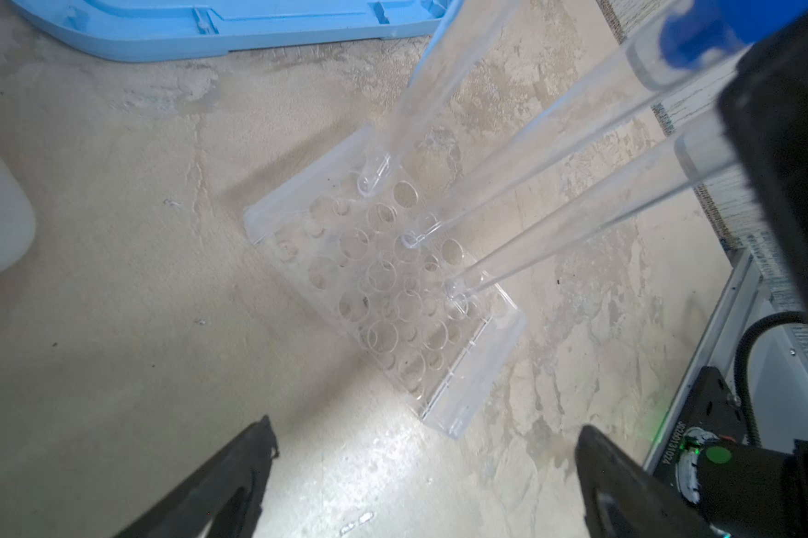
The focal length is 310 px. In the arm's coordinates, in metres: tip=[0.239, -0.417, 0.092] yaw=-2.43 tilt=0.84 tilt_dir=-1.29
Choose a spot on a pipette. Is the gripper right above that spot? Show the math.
Pipette: pixel (697, 31)
Where the gripper would land: (357, 410)
Error right in the image ≈ 0.024 m
Error up in the image ≈ 0.080 m
Image right, in the arm's axes = (cos(yaw), sin(yaw)) = (cos(-2.43), sin(-2.43)) = (-0.757, -0.653)
Image up, in the arm's axes = (-sin(yaw), cos(yaw)) = (0.653, -0.757)
Move = error right · image right + error up · image up = 0.024 · (-0.757, -0.653) + 0.080 · (0.653, -0.757) = (0.034, -0.076) m
Target = tip + move = (0.239, -0.417) + (0.034, -0.076) = (0.273, -0.493) m
Length of the move = √(0.034² + (-0.076)²) = 0.083 m
Lined up (within 0.02 m)? 0.083 ≥ 0.02, so no
